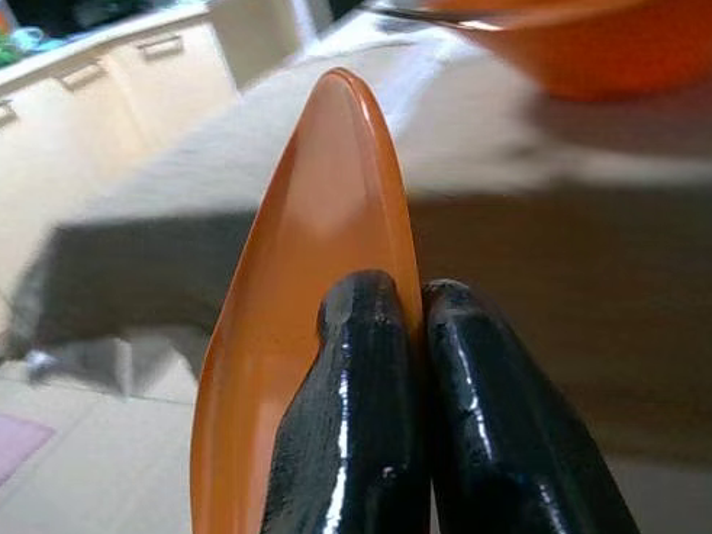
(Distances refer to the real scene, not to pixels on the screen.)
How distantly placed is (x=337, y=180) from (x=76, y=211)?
1.052ft

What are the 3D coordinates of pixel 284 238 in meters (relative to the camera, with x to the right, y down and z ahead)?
(-0.025, -0.010, 0.206)

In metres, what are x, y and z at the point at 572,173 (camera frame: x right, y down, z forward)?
(0.093, -0.040, 0.249)

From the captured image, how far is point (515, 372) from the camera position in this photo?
0.068 metres

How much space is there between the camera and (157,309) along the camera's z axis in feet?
1.321

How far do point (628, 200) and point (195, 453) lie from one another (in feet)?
0.680

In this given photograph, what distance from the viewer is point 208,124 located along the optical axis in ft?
1.697

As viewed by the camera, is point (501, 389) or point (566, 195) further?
point (566, 195)

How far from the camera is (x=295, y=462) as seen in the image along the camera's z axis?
0.204ft

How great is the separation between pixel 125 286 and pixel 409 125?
0.718 ft

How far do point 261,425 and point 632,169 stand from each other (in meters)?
0.178

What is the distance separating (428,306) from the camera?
8.7 cm

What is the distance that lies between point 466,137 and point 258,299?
0.160 meters

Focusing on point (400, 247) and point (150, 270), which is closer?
point (400, 247)

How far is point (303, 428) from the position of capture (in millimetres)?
64

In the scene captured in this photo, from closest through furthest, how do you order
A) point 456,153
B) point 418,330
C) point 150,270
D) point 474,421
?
1. point 474,421
2. point 418,330
3. point 456,153
4. point 150,270

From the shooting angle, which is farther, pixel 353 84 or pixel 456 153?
pixel 456 153

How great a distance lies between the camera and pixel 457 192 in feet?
0.879

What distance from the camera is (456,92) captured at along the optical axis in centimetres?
39.9

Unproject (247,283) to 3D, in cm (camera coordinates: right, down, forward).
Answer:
(-4.5, 0.7, 24.1)

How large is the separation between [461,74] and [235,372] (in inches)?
11.63

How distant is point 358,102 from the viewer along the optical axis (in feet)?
0.418

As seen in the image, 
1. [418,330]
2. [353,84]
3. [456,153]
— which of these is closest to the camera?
[418,330]
